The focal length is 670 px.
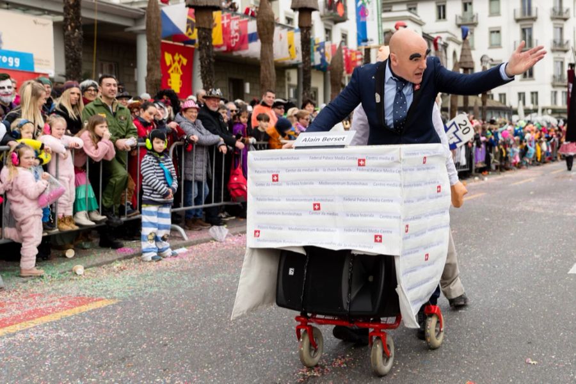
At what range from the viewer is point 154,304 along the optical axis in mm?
5410

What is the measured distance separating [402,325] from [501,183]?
1450 centimetres

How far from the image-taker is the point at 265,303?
3842 mm

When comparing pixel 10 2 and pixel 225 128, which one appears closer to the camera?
pixel 225 128

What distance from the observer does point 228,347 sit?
429 centimetres

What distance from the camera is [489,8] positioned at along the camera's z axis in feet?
253

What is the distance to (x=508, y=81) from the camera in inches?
145

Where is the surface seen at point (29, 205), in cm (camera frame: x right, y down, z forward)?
(-250, 13, 645)

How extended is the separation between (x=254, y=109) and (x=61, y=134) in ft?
15.8

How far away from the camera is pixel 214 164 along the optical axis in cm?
973

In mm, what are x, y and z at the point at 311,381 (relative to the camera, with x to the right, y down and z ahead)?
(129, 1041, 3672)

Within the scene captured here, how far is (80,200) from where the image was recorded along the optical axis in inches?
295

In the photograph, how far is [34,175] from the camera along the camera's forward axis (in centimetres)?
663

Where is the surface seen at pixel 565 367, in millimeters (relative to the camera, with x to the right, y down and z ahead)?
(1599, 1009, 3844)

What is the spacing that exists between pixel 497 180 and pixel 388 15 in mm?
35747

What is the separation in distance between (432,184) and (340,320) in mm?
906

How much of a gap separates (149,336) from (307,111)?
748cm

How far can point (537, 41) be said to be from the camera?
76062mm

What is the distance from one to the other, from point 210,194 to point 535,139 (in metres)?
23.6

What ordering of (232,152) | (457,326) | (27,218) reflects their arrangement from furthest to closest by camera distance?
(232,152), (27,218), (457,326)

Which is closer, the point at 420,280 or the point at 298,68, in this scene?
the point at 420,280

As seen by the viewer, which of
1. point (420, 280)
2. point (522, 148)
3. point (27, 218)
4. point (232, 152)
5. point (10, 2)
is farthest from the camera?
point (522, 148)
